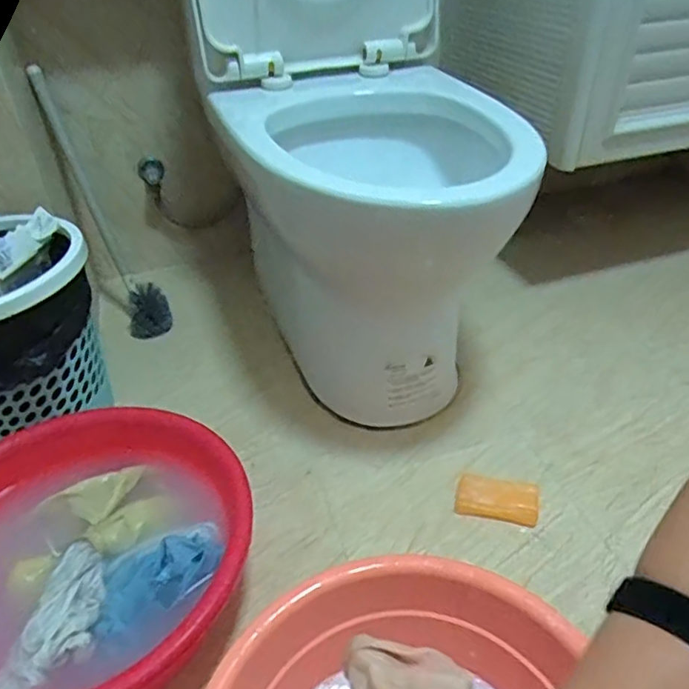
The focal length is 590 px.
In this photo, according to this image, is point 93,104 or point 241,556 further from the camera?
point 93,104

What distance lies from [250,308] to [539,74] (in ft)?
2.10

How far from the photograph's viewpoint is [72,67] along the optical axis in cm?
103.5

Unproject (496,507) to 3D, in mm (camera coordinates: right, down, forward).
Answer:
(188, 203, 719)

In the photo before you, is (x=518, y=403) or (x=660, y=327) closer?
(x=518, y=403)

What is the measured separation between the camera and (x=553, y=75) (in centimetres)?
95.7

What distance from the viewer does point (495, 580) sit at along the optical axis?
53.2cm

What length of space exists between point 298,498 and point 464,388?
322mm

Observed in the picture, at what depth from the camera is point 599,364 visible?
0.93 m

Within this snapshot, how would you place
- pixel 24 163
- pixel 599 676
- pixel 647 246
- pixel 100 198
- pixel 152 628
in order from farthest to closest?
pixel 647 246 > pixel 100 198 > pixel 24 163 > pixel 152 628 > pixel 599 676

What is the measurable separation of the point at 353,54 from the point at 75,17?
18.99 inches

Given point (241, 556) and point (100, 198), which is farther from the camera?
point (100, 198)

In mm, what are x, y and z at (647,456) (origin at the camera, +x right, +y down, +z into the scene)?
(410, 153, 791)

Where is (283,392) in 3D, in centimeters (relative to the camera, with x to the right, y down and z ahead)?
(-9.7, 7.7, 92.8)

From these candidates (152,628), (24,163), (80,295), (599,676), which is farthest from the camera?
(24,163)

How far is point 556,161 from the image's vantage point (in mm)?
1063

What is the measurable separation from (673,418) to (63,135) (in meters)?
1.09

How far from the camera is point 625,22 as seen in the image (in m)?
0.83

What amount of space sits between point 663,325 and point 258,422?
733mm

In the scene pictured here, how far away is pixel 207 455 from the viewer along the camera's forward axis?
0.68 meters

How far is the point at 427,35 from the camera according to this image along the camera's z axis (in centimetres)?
90.5

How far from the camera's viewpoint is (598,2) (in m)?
0.82

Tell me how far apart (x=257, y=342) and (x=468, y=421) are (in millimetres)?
394
